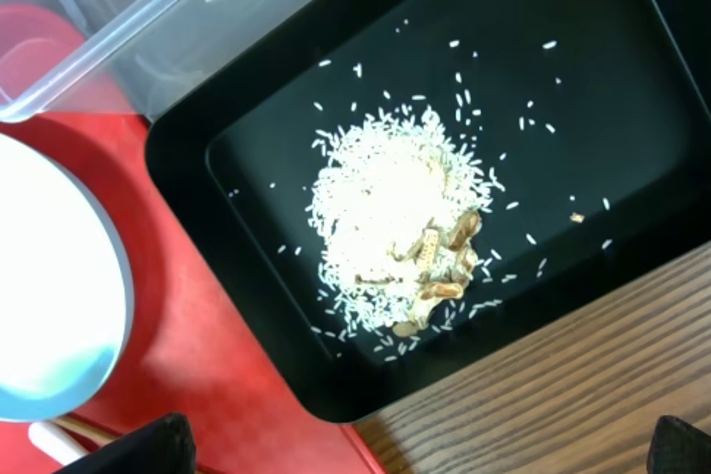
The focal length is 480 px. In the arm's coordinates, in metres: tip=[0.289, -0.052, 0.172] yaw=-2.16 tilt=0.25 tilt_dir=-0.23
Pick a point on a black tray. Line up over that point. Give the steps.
Black tray: at (675, 141)
Where the gripper would land: (450, 265)
Offset right in the image ≈ 0.115 m
Offset up in the image ≈ 0.067 m
Image right, in the arm's axes = (cos(yaw), sin(yaw)) = (cos(-2.16), sin(-2.16)) = (-0.556, -0.831)
Image up, in the arm's axes = (-sin(yaw), cos(yaw)) = (0.831, -0.556)
Move = offset right × image right + offset up × image up = 0.115 × (-0.556, -0.831) + 0.067 × (0.831, -0.556) = (-0.008, -0.133) m
New position = tip + move = (0.289, -0.052) + (-0.008, -0.133) = (0.281, -0.185) m
Length of the move = √((-0.008)² + (-0.133)²) = 0.133 m
Already lined up (within 0.02 m)? 0.133 ≥ 0.02, so no
